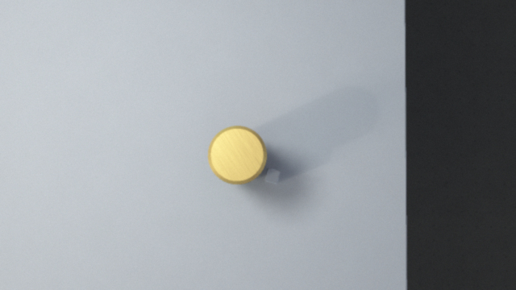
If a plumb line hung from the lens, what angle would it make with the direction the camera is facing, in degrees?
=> 5
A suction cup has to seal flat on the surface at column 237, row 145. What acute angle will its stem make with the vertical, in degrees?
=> 0
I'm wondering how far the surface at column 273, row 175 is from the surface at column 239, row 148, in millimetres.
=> 79
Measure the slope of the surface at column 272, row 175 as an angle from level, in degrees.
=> 0
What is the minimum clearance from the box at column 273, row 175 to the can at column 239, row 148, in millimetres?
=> 5
